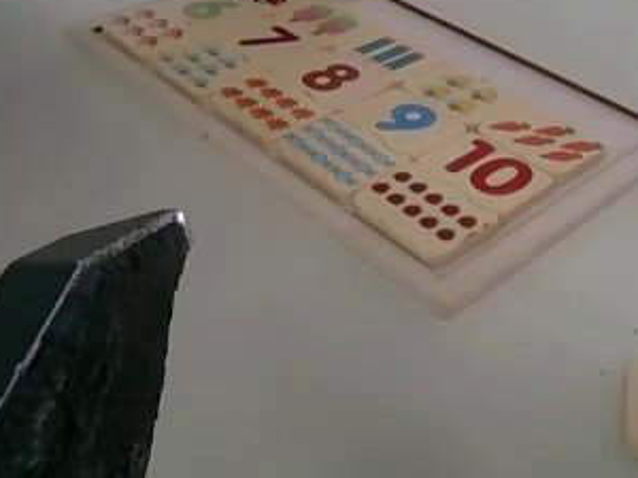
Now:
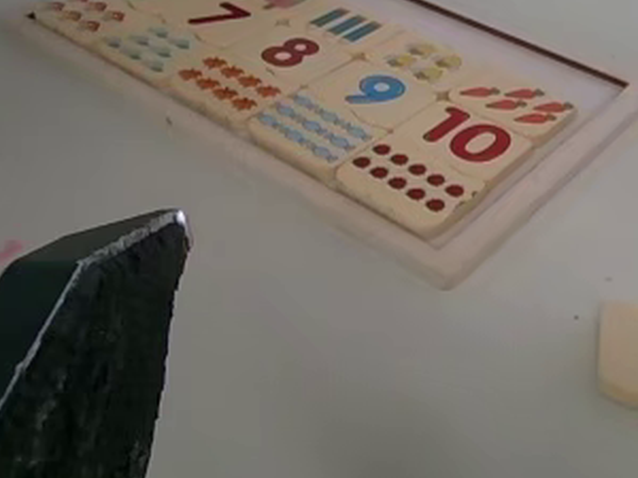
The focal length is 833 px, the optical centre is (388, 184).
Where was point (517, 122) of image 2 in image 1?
[543, 158]
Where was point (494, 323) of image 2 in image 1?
[521, 373]
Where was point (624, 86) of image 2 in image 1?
out of view
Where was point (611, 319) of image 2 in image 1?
out of view
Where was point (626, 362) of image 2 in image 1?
out of view
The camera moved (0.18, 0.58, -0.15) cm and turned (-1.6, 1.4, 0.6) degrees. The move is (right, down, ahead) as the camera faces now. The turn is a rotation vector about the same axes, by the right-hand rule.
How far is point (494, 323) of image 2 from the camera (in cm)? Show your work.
Match in image 1: (521, 373)
Lens distortion: small
With the camera's turn undone = (521, 373) rotated by (1.6, -1.4, -0.6) degrees = (501, 347)
Disparity in y = 347 - 323 = 24 px
Pixels from centre = 347 - 184 = 163 px
Depth = (focal length · move down - pixels from centre · move ahead) / disparity = (833 · 0.58 - 163 · (-0.15)) / 24 = (483.14 - (-24.45)) / 24 = 507.59 / 24 = 21.1 cm
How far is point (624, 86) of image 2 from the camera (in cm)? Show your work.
Match in image 1: out of view, so can't triangulate
Depth by eye ≈ 31.6 cm
